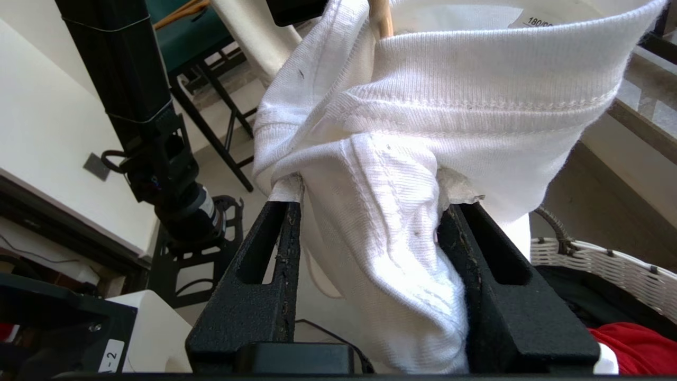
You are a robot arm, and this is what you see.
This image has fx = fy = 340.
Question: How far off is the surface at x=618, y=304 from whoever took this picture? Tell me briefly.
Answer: 43.3 cm from the camera.

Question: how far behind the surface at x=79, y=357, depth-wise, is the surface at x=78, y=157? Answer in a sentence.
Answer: My estimate is 113.8 cm.

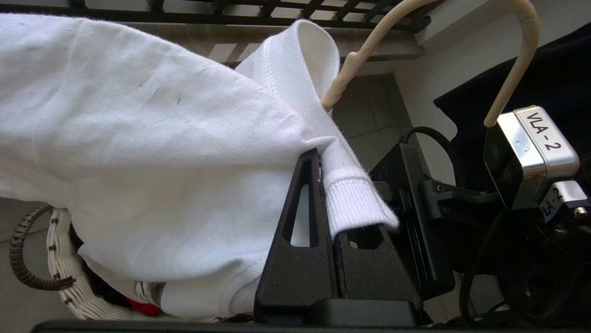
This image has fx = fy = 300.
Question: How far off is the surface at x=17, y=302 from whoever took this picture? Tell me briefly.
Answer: 64.8 cm from the camera.

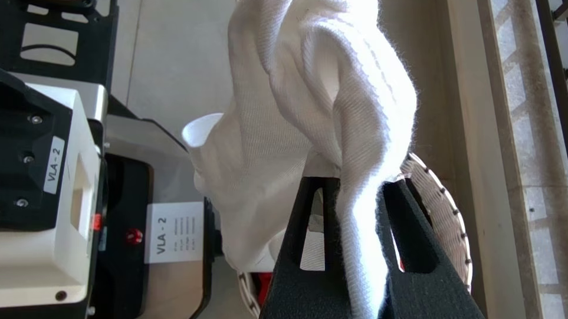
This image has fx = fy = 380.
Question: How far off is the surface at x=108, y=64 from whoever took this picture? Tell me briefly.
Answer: 56.4 cm from the camera.

